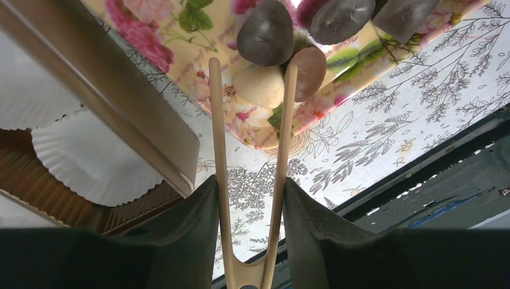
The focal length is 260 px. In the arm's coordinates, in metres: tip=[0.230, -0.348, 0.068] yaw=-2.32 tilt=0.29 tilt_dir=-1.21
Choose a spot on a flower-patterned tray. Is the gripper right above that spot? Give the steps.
Flower-patterned tray: pixel (181, 31)
Where the gripper would land: (245, 138)
Gap right in the image ≈ -0.036 m
Gap up in the image ≈ 0.069 m
Image right, in the arm's axes = (cos(yaw), sin(yaw)) = (cos(-2.32), sin(-2.32)) = (-0.681, -0.732)
Image up, in the arm's axes = (-sin(yaw), cos(yaw)) = (0.732, -0.681)
Move = gap right × image right + gap up × image up = -0.036 × (-0.681, -0.732) + 0.069 × (0.732, -0.681) = (0.075, -0.021) m
Goal = tip + move = (0.230, -0.348) + (0.075, -0.021) = (0.305, -0.369) m
Distance to move = √(0.075² + (-0.021)²) = 0.078 m
Lined up (within 0.02 m)? 0.078 ≥ 0.02, so no
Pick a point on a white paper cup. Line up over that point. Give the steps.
White paper cup: pixel (85, 156)
Where the gripper would land: (245, 138)
Gap right in the image ≈ -0.119 m
Gap up in the image ≈ -0.017 m
Image right, in the arm's axes = (cos(yaw), sin(yaw)) = (cos(-2.32), sin(-2.32)) = (-0.681, -0.732)
Image up, in the arm's axes = (-sin(yaw), cos(yaw)) = (0.732, -0.681)
Move = gap right × image right + gap up × image up = -0.119 × (-0.681, -0.732) + (-0.017) × (0.732, -0.681) = (0.069, 0.099) m
Goal = tip + move = (0.230, -0.348) + (0.069, 0.099) = (0.299, -0.249) m
Distance to move = √(0.069² + 0.099²) = 0.121 m
Lined up before moving (within 0.02 m)? 0.121 ≥ 0.02, so no
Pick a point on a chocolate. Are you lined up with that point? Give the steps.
Chocolate: pixel (342, 16)
Where the gripper would land: (245, 138)
Gap right in the image ≈ 0.052 m
Gap up in the image ≈ 0.079 m
Image right, in the arm's axes = (cos(yaw), sin(yaw)) = (cos(-2.32), sin(-2.32)) = (-0.681, -0.732)
Image up, in the arm's axes = (-sin(yaw), cos(yaw)) = (0.732, -0.681)
Move = gap right × image right + gap up × image up = 0.052 × (-0.681, -0.732) + 0.079 × (0.732, -0.681) = (0.022, -0.092) m
Goal = tip + move = (0.230, -0.348) + (0.022, -0.092) = (0.252, -0.440) m
Distance to move = √(0.022² + (-0.092)²) = 0.095 m
Lined up (within 0.02 m)? 0.095 ≥ 0.02, so no
